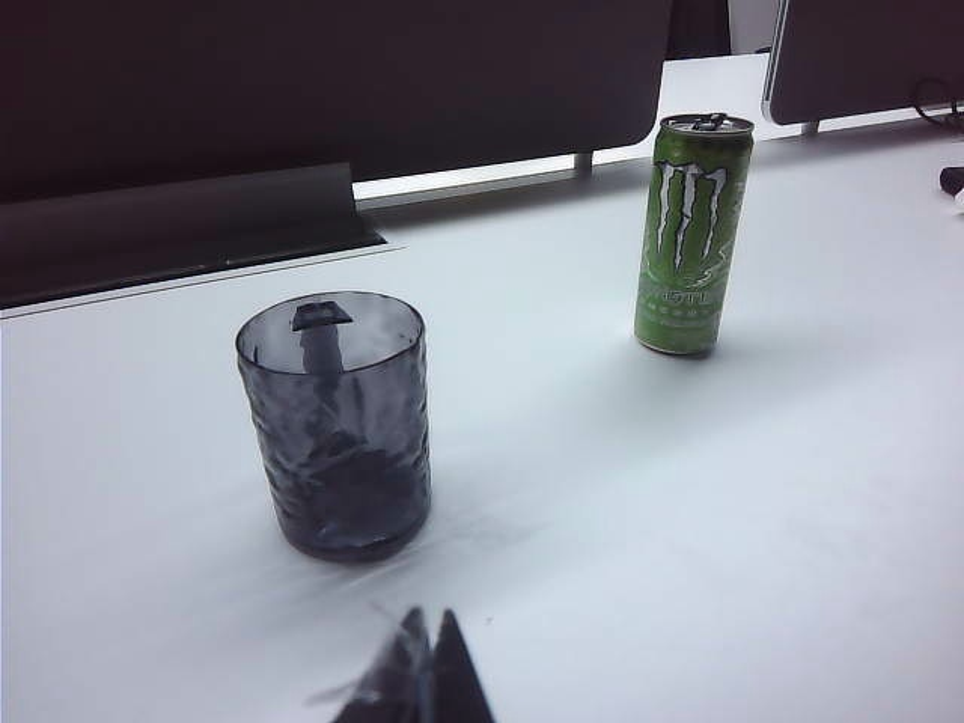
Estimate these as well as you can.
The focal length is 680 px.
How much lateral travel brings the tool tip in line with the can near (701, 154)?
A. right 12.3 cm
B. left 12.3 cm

A.

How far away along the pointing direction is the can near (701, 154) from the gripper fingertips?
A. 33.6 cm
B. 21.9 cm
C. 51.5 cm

A.

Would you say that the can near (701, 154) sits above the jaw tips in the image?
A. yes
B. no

A.

